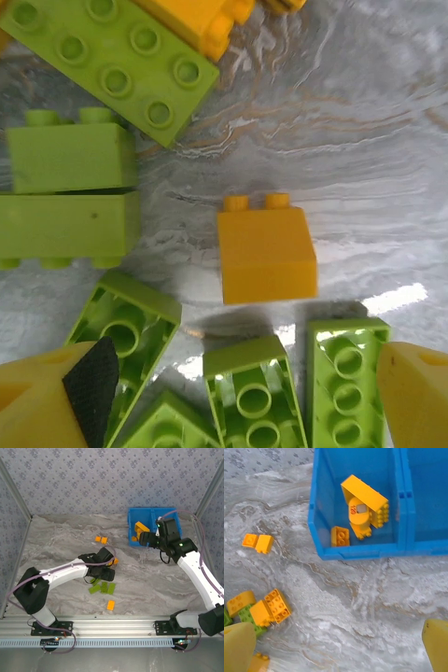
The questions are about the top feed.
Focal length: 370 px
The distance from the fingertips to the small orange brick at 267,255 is 0.038 meters.
